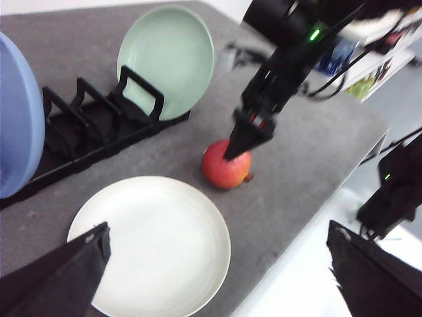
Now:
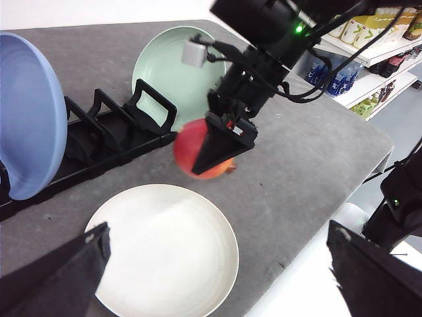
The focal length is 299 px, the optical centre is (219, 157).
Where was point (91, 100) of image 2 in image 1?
[74, 90]
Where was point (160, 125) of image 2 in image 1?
[148, 114]
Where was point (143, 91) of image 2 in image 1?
[129, 78]
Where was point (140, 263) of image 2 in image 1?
[129, 258]
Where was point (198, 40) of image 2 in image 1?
moved
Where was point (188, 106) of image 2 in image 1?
[176, 93]
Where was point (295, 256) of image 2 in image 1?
[289, 245]
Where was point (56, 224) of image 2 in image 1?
[41, 221]
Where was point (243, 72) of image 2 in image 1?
moved
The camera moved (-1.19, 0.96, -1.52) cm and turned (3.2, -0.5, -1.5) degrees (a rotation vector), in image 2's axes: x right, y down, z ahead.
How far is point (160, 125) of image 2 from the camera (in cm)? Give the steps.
In image 1: (148, 114)
Lens distortion: small
With the camera's turn undone = (148, 114) rotated by (-3.2, 0.5, 1.5) degrees = (152, 129)
Parallax in x = 152 - 160 = -8 px, too small to triangulate
Depth by eye ≈ 57.2 cm
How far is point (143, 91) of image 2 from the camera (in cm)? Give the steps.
In image 1: (129, 78)
Lens distortion: small
With the camera's turn undone = (129, 78) rotated by (-3.2, 0.5, 1.5) degrees = (135, 94)
Parallax in x = 135 - 143 = -8 px, too small to triangulate
Depth by eye ≈ 58.5 cm
